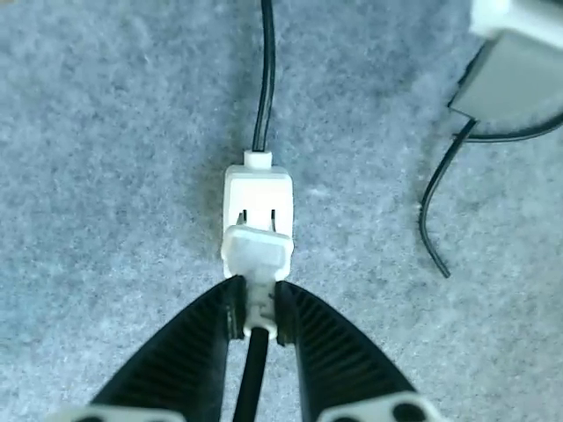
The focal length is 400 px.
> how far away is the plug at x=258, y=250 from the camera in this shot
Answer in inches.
5.2 inches.
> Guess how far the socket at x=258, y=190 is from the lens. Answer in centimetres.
16.0 centimetres.
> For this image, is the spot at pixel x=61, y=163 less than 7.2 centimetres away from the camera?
No.
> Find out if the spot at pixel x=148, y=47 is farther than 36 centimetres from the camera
No.
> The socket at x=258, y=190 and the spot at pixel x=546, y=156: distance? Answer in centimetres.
14.8 centimetres.
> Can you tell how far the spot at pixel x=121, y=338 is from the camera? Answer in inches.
7.8 inches.
